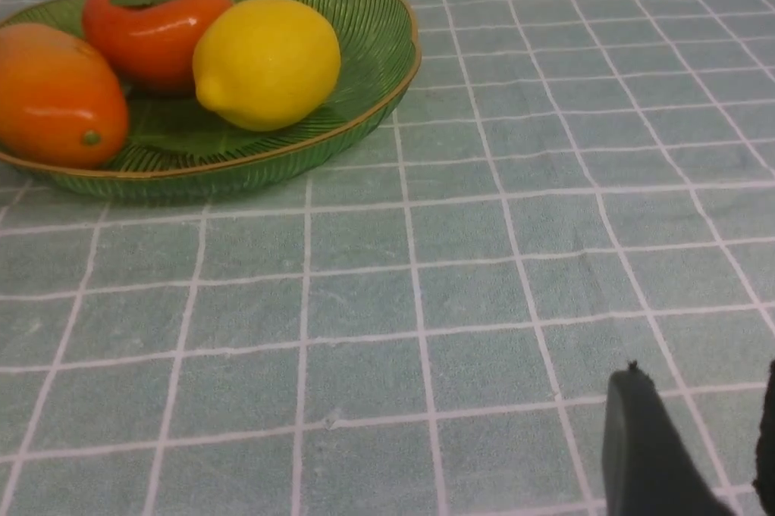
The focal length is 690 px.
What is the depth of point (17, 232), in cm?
32.9
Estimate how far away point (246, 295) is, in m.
0.298
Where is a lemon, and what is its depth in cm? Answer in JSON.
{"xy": [268, 52], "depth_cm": 35.8}
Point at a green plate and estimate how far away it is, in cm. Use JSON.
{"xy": [180, 173], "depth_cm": 30.5}
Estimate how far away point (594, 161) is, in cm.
37.1
